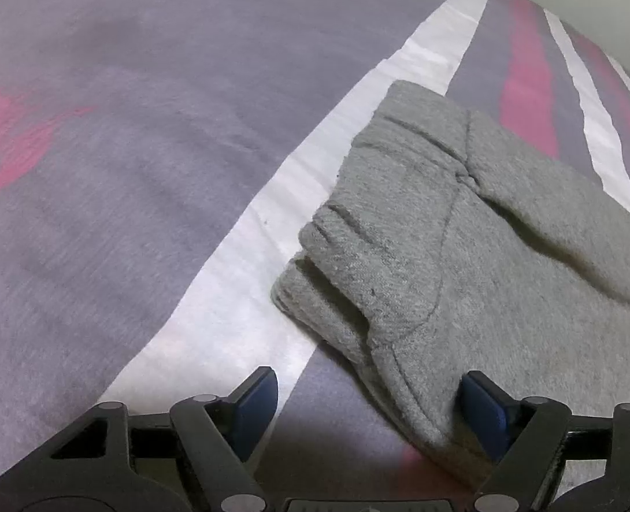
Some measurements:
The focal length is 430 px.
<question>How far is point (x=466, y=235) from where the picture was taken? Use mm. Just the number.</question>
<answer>151</answer>
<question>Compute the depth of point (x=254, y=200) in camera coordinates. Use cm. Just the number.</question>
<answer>16.8</answer>
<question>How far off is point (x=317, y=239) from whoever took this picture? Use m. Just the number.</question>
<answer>0.135</answer>
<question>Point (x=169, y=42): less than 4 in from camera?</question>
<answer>No.</answer>
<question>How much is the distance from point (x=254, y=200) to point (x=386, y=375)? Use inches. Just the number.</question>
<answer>3.3</answer>
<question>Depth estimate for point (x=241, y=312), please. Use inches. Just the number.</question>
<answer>5.5</answer>
